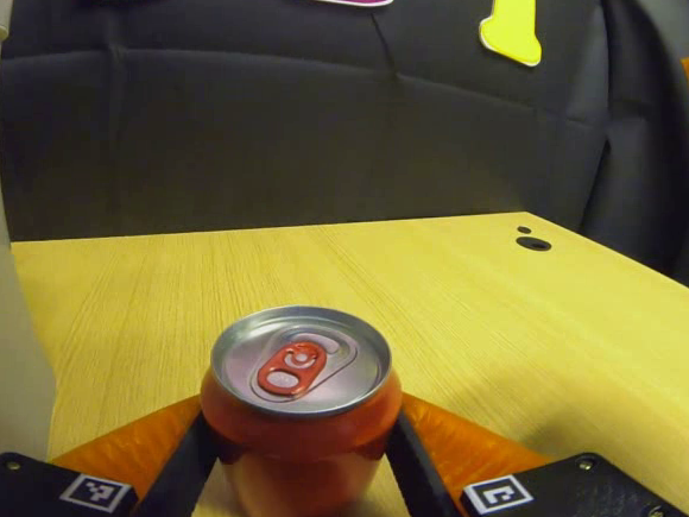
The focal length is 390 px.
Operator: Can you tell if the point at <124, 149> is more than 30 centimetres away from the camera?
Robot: Yes.
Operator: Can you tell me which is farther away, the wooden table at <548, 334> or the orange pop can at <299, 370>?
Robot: The wooden table.
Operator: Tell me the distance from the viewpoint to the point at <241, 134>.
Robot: 40.2 centimetres.
